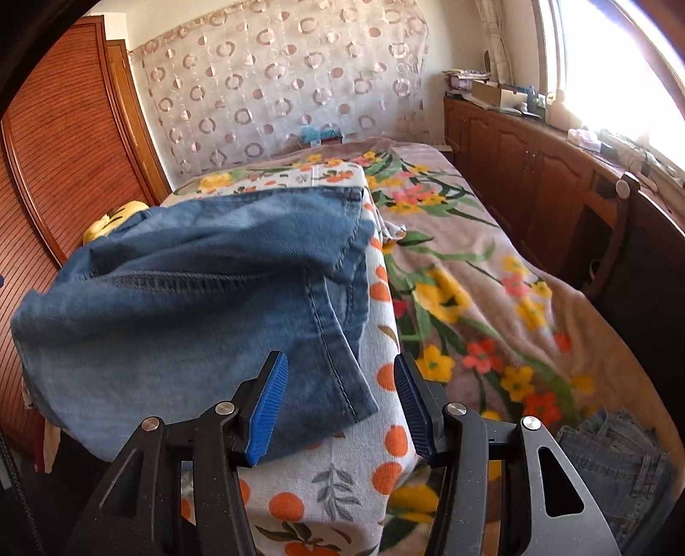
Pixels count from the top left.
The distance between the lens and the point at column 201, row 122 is 156 cm.
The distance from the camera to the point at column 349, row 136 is 177 cm.
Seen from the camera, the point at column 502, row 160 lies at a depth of 112 cm.
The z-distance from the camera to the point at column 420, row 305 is 51 cm.
